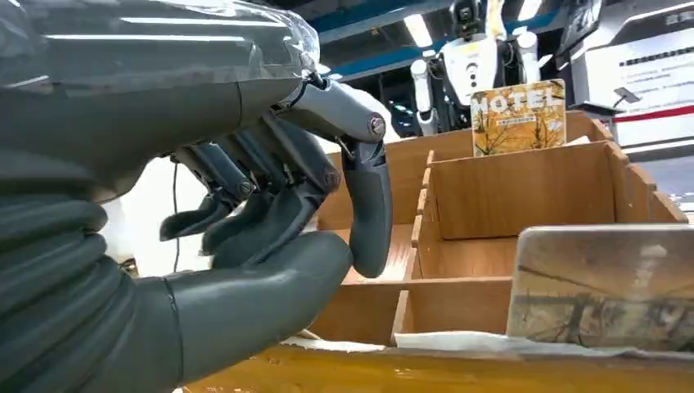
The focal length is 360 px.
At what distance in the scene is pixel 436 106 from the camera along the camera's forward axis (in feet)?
6.451

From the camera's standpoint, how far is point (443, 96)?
6.393 feet

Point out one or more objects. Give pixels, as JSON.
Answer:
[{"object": "HOTEL card", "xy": [517, 116]}]

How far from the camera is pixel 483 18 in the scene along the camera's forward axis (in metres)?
1.811
